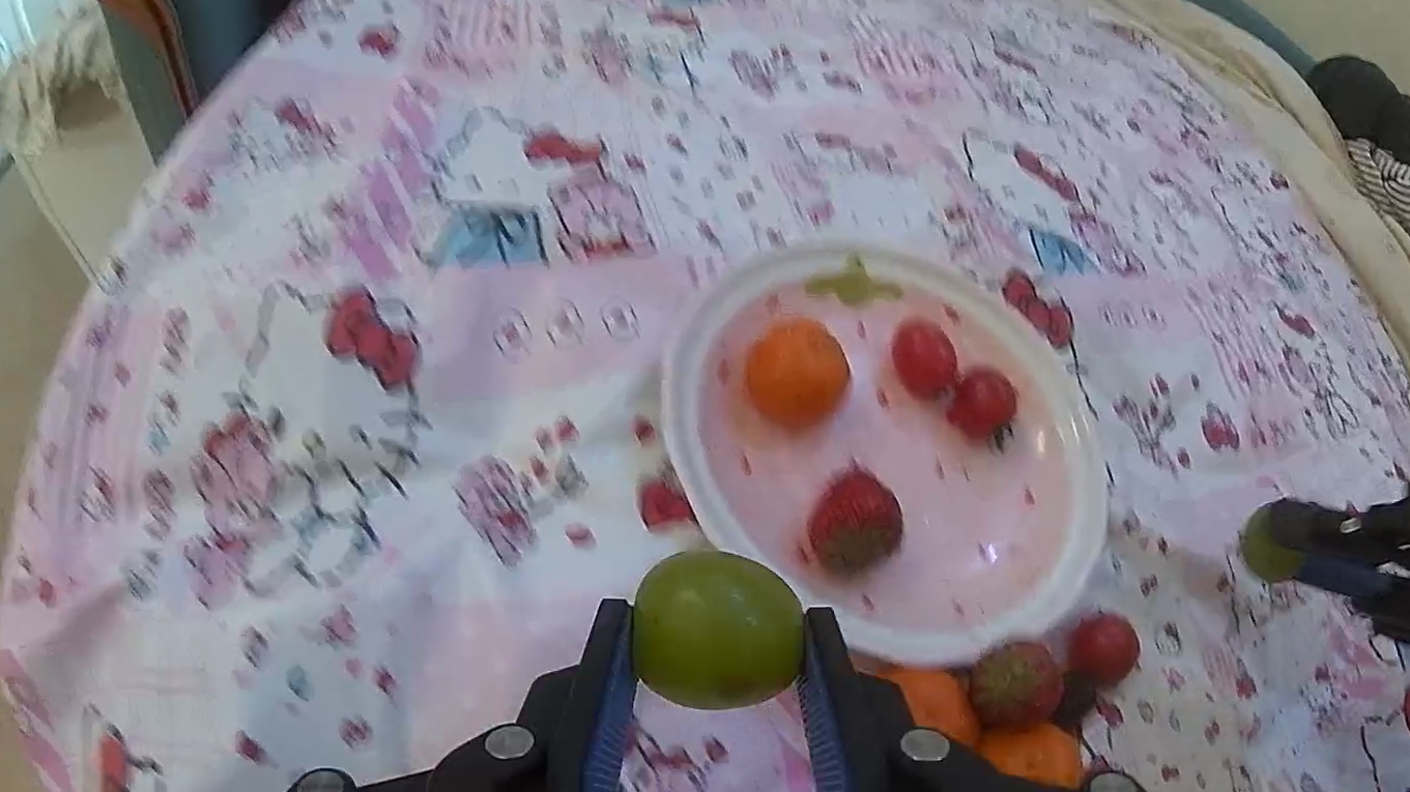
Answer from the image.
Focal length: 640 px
- Tell me whether the plate at (1089,461) has to head closer to the camera or farther from the camera to reach the oranges.
= closer
- With the gripper camera view in mind, would the larger green fruit at (716,626) be wider than 2 cm?
= yes
- Looking at this image, is the oranges placed to the right or the left of the larger green fruit at (716,626)?
= right
- With respect to the oranges, where is the larger green fruit at (716,626) in depth from the camera: closer or farther?
= closer
